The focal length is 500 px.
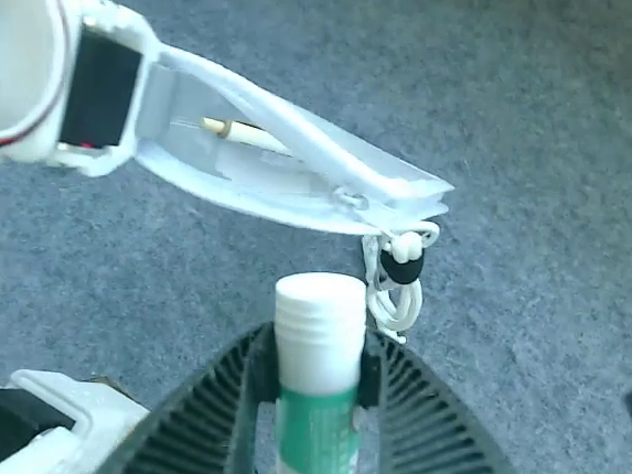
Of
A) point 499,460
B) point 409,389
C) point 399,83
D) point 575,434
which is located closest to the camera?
point 499,460

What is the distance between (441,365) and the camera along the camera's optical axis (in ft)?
1.078

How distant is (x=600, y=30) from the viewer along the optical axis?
40.4 cm

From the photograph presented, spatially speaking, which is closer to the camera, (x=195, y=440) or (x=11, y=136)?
(x=195, y=440)

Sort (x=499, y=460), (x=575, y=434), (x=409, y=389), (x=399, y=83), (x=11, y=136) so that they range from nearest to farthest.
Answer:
1. (x=499, y=460)
2. (x=409, y=389)
3. (x=11, y=136)
4. (x=575, y=434)
5. (x=399, y=83)

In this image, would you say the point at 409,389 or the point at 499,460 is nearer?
the point at 499,460

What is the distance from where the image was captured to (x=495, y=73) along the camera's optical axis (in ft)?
1.307

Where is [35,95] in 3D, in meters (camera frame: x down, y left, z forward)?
(-0.036, 0.071, 0.132)

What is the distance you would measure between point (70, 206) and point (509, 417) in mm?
346

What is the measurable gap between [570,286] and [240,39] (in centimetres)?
32.5

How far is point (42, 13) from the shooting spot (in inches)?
4.95

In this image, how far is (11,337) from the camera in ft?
1.166

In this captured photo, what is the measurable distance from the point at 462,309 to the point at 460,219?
6.6cm

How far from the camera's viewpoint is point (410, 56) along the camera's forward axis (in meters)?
0.409

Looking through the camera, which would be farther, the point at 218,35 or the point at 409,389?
the point at 218,35

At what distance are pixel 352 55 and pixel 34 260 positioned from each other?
290 millimetres

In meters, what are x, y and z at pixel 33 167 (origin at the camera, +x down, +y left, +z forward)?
(-0.054, 0.218, 0.399)

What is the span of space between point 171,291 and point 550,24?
0.371 meters

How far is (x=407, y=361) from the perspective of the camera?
112 millimetres

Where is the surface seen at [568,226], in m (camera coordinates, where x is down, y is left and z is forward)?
(-0.008, -0.183, 0.353)

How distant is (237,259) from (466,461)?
29.4 cm

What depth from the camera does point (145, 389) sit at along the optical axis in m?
0.338

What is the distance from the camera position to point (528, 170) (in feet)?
1.213
